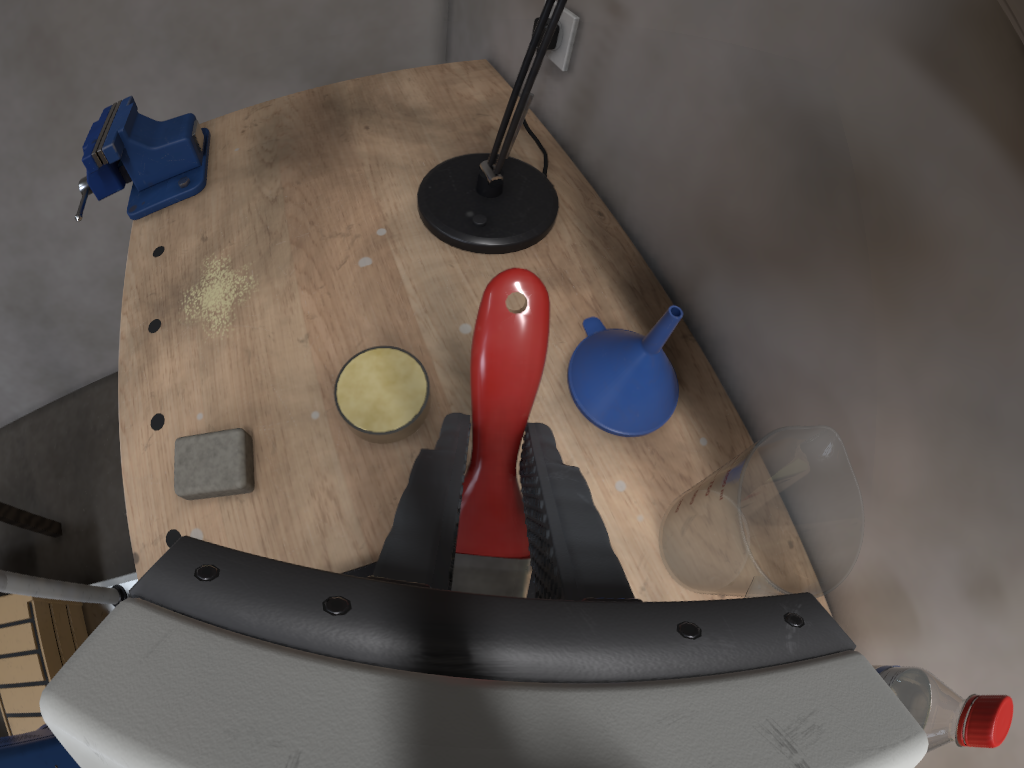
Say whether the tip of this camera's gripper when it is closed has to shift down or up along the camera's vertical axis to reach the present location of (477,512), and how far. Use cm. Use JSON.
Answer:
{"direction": "down", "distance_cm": 3.1}

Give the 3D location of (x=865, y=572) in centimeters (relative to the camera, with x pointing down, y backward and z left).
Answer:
(17.6, -32.0, -32.9)

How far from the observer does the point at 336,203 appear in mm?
506

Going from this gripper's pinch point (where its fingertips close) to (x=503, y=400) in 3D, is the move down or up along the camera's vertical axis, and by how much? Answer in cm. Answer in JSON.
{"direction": "up", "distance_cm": 2.0}

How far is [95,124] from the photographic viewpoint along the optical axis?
385 millimetres

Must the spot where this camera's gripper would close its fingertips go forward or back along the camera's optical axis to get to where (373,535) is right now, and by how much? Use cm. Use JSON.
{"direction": "forward", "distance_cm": 15.2}

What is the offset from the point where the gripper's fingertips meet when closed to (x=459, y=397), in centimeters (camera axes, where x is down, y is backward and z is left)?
(-1.4, -21.4, 4.0)

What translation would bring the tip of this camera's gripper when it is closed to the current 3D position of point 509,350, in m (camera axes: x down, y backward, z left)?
(-0.040, 0.023, -0.006)

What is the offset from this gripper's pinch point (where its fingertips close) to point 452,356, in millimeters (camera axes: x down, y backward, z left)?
(-52, -230, 49)

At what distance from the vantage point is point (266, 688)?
44mm

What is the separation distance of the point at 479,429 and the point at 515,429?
1.5cm

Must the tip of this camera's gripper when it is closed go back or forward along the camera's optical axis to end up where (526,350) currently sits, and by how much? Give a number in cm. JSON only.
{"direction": "back", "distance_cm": 2.3}

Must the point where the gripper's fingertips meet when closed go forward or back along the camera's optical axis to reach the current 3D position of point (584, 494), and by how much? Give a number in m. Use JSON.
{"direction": "back", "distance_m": 0.066}

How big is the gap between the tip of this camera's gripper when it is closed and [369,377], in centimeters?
21.8

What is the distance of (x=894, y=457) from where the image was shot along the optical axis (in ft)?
0.908

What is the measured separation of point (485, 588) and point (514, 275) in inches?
5.76

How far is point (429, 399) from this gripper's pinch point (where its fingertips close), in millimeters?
201

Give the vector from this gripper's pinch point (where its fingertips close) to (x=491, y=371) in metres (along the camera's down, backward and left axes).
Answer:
(-0.031, 0.021, 0.001)

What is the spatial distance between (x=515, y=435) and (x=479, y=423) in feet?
0.052

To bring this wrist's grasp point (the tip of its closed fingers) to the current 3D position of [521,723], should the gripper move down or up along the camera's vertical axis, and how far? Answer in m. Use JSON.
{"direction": "down", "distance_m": 0.016}
